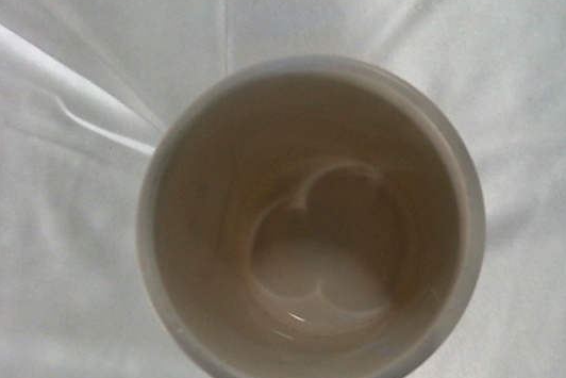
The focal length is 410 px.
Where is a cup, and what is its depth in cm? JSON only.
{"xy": [311, 215], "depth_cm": 18.5}
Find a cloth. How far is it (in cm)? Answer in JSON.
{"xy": [549, 64], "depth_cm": 27.3}
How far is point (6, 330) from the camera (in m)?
0.26
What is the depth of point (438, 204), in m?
0.17
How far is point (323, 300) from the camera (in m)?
0.18
